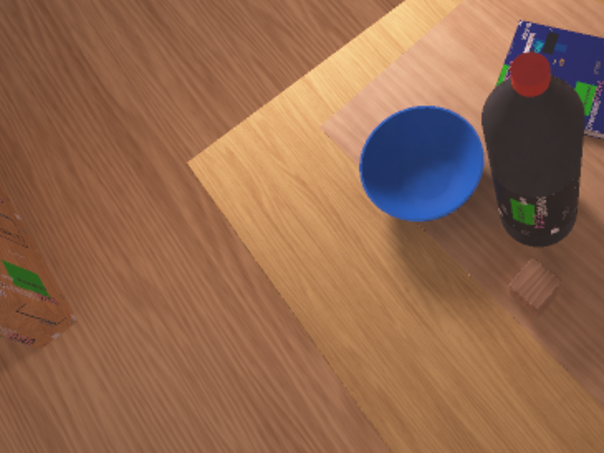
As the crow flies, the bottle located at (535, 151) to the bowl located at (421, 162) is 29.5 centimeters.
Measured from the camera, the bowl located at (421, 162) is 85.6 centimeters away.
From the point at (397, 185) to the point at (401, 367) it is 21.0 centimeters.
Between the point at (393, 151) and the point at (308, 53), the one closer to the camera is the point at (393, 151).
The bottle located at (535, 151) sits 56.5 centimeters from the camera.
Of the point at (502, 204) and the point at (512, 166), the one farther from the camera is the point at (502, 204).
